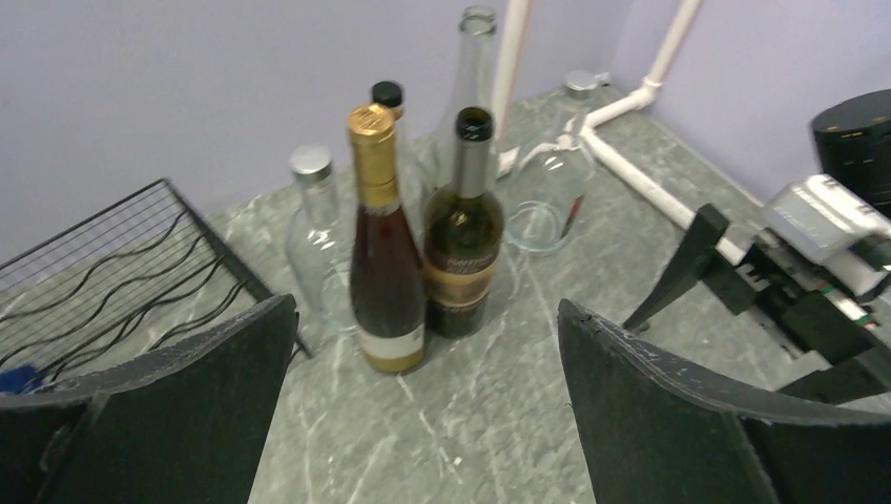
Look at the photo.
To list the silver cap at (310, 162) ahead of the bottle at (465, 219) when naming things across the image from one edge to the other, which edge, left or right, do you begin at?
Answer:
Left.
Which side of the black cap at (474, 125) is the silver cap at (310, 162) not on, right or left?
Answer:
Right.
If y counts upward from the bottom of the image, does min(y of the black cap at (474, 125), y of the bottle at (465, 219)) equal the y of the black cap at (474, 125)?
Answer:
No.
